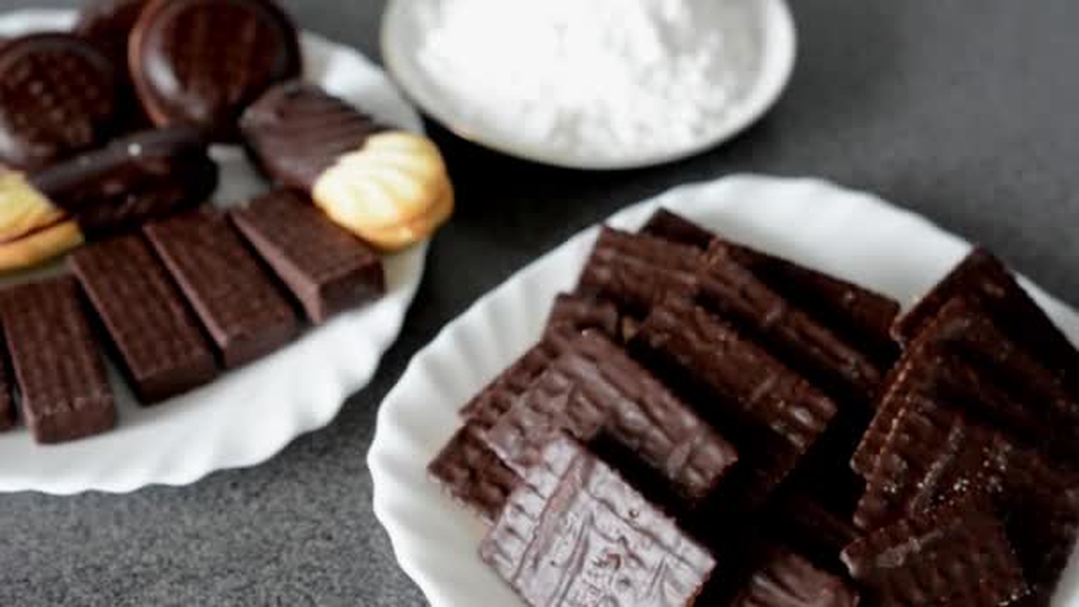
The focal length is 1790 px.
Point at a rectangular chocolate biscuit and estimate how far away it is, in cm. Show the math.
Position in the image: (803, 288)
Opposite edges: (653, 215), (897, 346)
Apparent span = sqrt((897 - 653)**2 + (346 - 215)**2) = 277 px
True span ~ 6.4 cm
Depth = focal length * true span / apparent span = 1790 * 6.4 / 277 = 41.4 cm
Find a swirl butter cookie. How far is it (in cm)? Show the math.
Position in the image: (350, 165)
Opposite edges: (251, 107), (448, 219)
Apparent span = sqrt((448 - 251)**2 + (219 - 107)**2) = 227 px
True span ~ 5.6 cm
Depth = focal length * true span / apparent span = 1790 * 5.6 / 227 = 44.2 cm
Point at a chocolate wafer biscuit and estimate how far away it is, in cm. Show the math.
Position in the image: (616, 416)
Opposite edges: (524, 393), (735, 453)
Apparent span = sqrt((735 - 524)**2 + (453 - 393)**2) = 219 px
True span ~ 4.7 cm
Depth = focal length * true span / apparent span = 1790 * 4.7 / 219 = 38.4 cm
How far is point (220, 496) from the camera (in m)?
0.407
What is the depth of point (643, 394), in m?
0.378
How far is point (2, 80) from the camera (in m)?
0.453
